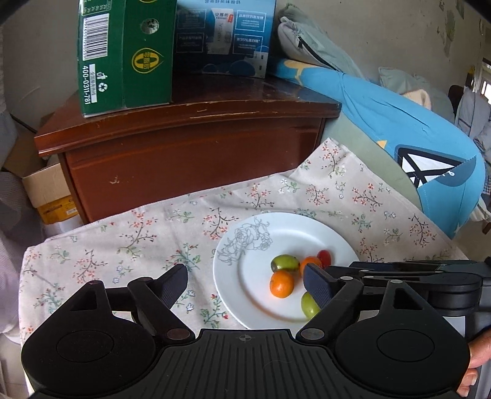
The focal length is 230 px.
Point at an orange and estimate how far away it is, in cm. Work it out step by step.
Pixel: (282, 281)
Edges: (269, 284), (294, 284)
Size in pixels = 294 - 269 = 25 px
True size ≈ 2.8 cm
Distance from the camera = focal length × true size / size in pixels = 230 × 2.8 / 25 = 25.8 cm
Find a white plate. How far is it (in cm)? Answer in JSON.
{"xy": [246, 251], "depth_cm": 30.7}
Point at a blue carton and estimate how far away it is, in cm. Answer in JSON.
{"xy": [220, 36], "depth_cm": 40.0}
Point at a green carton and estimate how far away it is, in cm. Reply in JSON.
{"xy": [125, 38], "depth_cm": 16.7}
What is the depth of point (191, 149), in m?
0.32
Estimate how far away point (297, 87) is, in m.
0.43
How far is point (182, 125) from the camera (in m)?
0.27
